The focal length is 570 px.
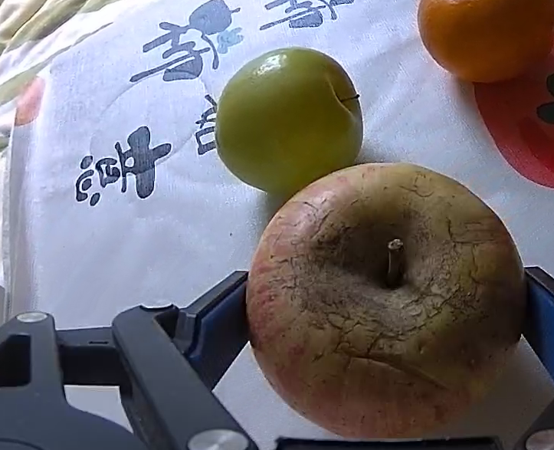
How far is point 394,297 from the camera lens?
12.0cm

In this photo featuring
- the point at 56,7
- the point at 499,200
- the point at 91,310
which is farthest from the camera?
the point at 56,7

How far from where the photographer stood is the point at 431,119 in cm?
22.1

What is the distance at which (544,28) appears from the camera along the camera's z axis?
7.65 inches

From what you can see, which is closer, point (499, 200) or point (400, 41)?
point (499, 200)

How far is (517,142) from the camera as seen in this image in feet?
0.656

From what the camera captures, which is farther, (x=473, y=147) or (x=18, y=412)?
(x=473, y=147)

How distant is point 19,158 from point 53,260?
80 millimetres

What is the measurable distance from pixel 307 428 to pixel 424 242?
0.080 m

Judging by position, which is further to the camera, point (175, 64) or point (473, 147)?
point (175, 64)

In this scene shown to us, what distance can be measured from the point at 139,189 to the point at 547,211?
175 mm

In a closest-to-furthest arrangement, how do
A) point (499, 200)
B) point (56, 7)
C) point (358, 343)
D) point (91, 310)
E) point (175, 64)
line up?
point (358, 343)
point (499, 200)
point (91, 310)
point (175, 64)
point (56, 7)

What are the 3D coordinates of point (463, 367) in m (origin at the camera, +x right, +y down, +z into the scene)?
(0.038, 0.031, 0.114)

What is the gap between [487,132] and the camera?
208mm

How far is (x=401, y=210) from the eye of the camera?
0.128 metres

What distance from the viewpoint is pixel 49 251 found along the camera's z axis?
258mm

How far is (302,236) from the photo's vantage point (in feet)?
0.424

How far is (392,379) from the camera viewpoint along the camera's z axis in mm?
113

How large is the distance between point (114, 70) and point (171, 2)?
0.063 m

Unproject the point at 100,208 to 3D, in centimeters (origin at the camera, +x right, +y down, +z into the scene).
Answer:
(-8.4, -0.6, 26.2)

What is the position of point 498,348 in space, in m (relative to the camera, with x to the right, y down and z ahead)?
(0.047, 0.028, 0.117)

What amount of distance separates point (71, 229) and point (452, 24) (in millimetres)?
192

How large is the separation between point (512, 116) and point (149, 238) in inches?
6.17
